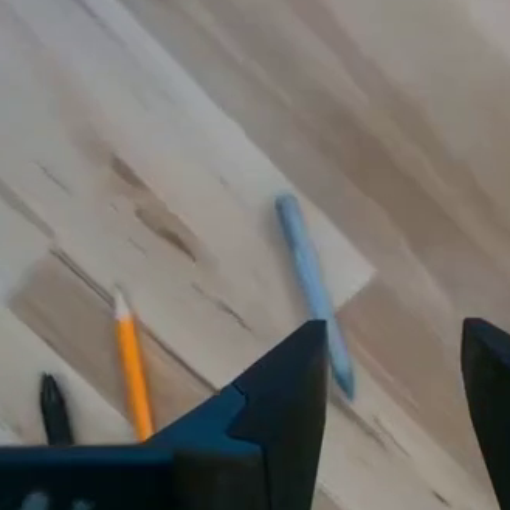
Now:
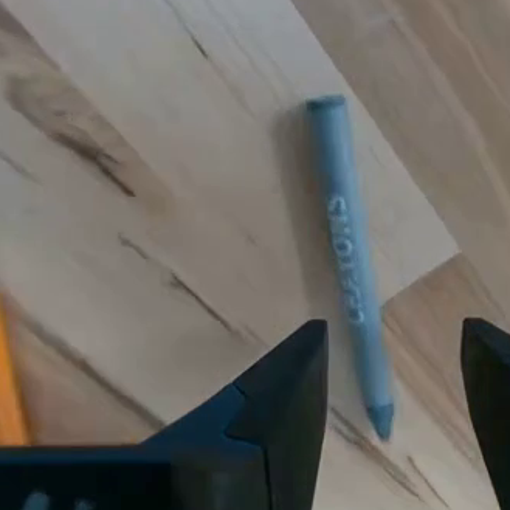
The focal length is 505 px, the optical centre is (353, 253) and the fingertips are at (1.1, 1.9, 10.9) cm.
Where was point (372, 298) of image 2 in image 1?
[324, 308]
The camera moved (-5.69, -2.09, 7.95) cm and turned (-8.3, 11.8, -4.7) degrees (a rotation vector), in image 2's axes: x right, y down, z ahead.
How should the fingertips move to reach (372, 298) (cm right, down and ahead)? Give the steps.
Same point in image 1: (324, 308)
Lens distortion: small
Corrected for the turn = (324, 308) rotated by (8.3, -11.8, 4.7) degrees = (216, 228)
Parallax in x = 216 − 372 = -156 px
Pixels from centre = 216 − 353 = -137 px
Depth = (focal length × move right − pixels from centre × move ahead) ÷ parallax = (505 × (-5.69) − (-137) × 7.95) ÷ (-156) = (-2873.45 − (-1089.15)) ÷ (-156) = -1784.3 ÷ (-156) = 11.4 cm
Right of the camera = (x − centre x) × depth ÷ focal length = (372 − 353) × 11.4 ÷ 505 = 0.4 cm
Down from the camera = (y − centre y) × depth ÷ focal length = (298 − 253) × 11.4 ÷ 505 = 1.0 cm
Offset = (right, down, depth) − fingertips = (0.4, 1.0, 11.4) − (1.1, 1.9, 10.9) = (-0.7, -0.9, 0.5) cm
Between the fingers? maybe
